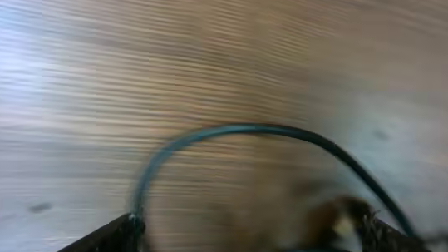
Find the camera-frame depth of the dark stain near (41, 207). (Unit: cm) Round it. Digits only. 13
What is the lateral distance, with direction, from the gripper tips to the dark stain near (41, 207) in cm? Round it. 11 to the left
